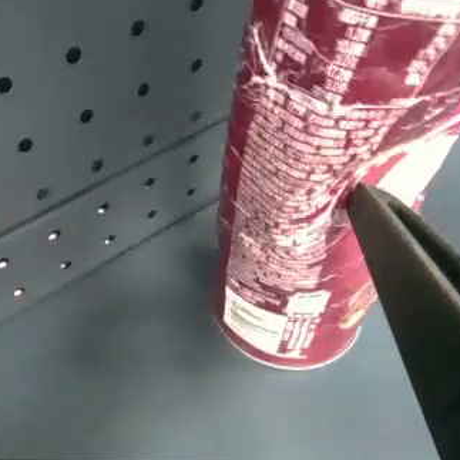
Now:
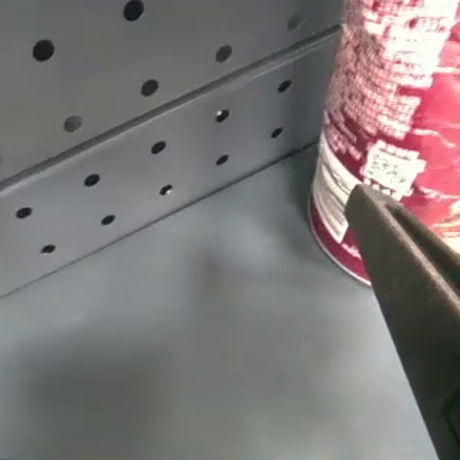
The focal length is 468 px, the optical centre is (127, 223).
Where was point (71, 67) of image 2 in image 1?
[44, 155]
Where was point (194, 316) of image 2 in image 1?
[138, 336]
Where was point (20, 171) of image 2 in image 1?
[3, 230]
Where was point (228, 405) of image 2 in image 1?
[168, 399]
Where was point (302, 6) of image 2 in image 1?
[200, 107]
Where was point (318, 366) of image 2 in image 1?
[231, 364]
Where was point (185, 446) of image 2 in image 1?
[139, 434]
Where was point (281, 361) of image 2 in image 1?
[205, 363]
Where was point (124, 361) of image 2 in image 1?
[86, 375]
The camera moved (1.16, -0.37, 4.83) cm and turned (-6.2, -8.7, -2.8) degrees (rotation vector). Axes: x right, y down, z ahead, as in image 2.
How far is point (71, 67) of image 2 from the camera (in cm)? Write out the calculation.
In image 1: (44, 155)
Lens distortion: small
Corrected for the turn = (44, 155) rotated by (6.2, 8.7, 2.8) degrees = (120, 101)
Disparity in x = 120 - 71 = 49 px
Pixels from centre = 120 - 127 = -7 px
Depth = (focal length * move right - pixels from centre * move ahead) / disparity = (468 * 1.16 - (-7) * 4.83) / 49 = (542.88 - (-33.81)) / 49 = 576.69 / 49 = 11.8 cm
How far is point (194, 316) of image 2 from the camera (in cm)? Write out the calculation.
In image 1: (138, 336)
Lens distortion: small
Corrected for the turn = (138, 336) rotated by (6.2, 8.7, 2.8) degrees = (205, 287)
Disparity in y = 287 - 316 = -29 px
Pixels from centre = 287 - 223 = 64 px
Depth = (focal length * move down - pixels from centre * move ahead) / disparity = (468 * (-0.37) - 64 * 4.83) / (-29) = (-173.16 - 309.12) / (-29) = -482.28 / (-29) = 16.6 cm
